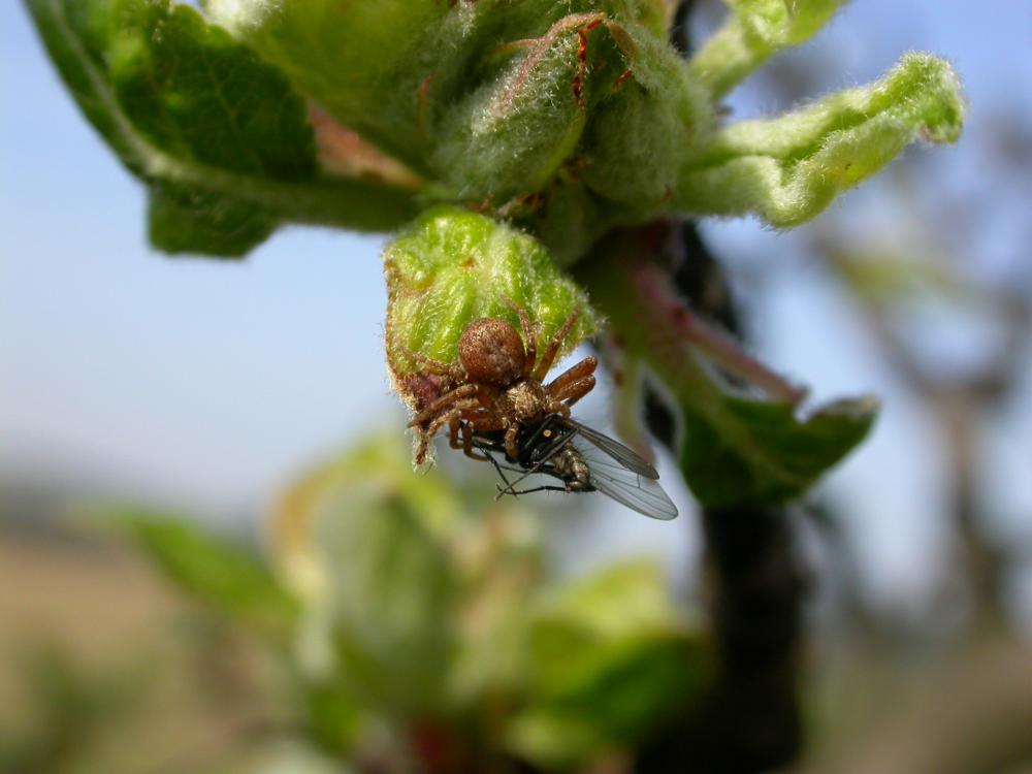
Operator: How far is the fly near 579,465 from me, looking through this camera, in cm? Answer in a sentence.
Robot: The distance from the camera to the fly near 579,465 is 8.1 cm.
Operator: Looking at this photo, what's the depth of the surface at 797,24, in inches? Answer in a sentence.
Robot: The distance between the lens and the surface at 797,24 is 2.6 in.
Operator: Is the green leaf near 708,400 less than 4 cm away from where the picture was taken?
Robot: nope
